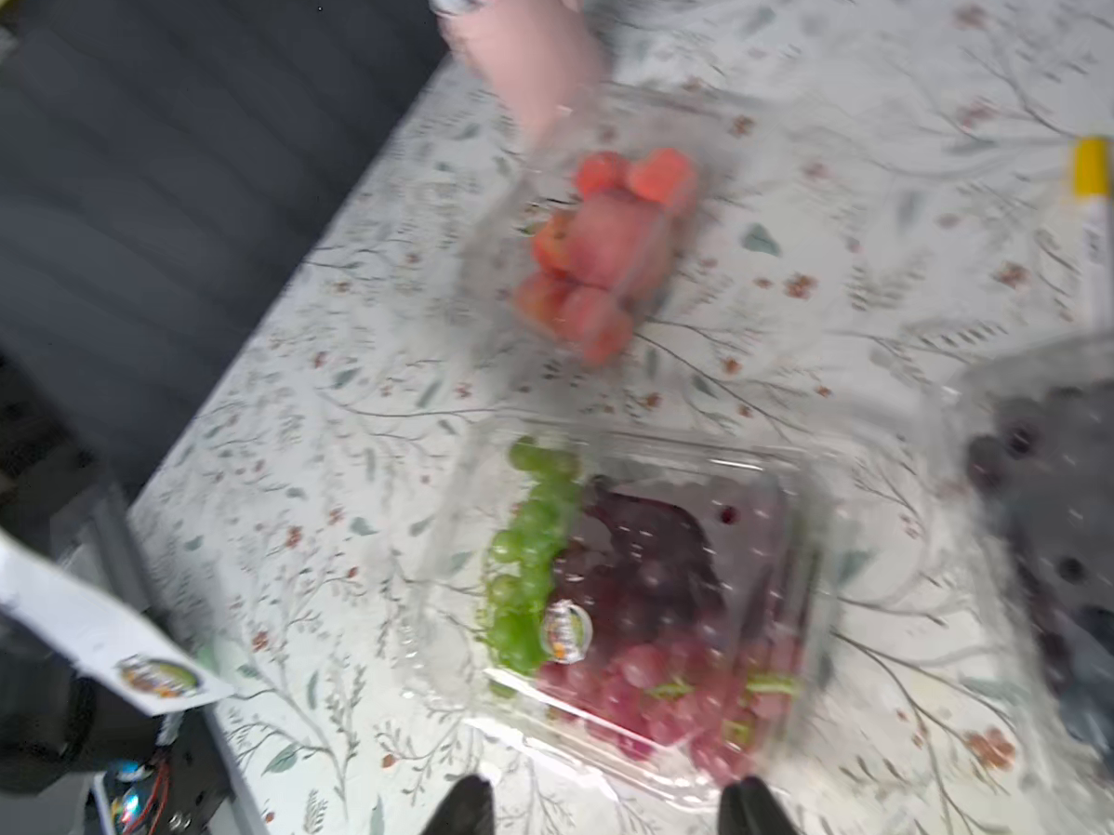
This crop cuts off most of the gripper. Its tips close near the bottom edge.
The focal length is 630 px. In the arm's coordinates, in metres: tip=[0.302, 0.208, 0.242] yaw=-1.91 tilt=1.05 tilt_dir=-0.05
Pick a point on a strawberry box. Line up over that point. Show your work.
Strawberry box: pixel (607, 248)
Going straight down, the gripper lands at: (846, 834)
Offset right in the picture: about -0.082 m
Offset up in the picture: about 0.293 m
Picture right, in the arm's axes = (cos(yaw), sin(yaw)) = (cos(-1.91), sin(-1.91)) = (-0.333, -0.943)
Picture up, in the arm's axes = (-sin(yaw), cos(yaw)) = (0.943, -0.333)
Move = offset right * picture right + offset up * picture up = -0.082 * (-0.333, -0.943) + 0.293 * (0.943, -0.333) = (0.304, -0.020) m
Target = tip + move = (0.302, 0.208) + (0.304, -0.020) = (0.606, 0.188) m
Length of the move = sqrt(0.304^2 + (-0.020)^2) = 0.305 m
Lined up already (within 0.02 m)? 0.305 >= 0.02, so no
